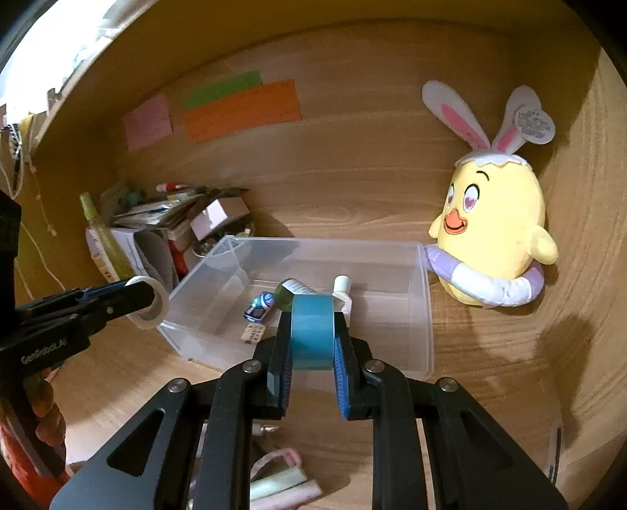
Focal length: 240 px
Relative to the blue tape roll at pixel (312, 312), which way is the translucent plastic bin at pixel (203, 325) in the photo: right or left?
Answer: left
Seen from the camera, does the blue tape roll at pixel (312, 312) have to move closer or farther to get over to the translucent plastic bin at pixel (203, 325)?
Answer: farther
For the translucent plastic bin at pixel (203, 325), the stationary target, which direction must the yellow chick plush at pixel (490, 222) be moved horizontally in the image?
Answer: left
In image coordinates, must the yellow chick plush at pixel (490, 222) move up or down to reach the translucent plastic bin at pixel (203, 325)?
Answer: down
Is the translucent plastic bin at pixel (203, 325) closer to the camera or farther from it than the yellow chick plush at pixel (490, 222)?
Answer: farther
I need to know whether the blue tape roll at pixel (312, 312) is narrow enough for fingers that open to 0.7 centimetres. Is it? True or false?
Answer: false
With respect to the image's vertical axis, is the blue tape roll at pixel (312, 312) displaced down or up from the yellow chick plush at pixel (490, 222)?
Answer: down
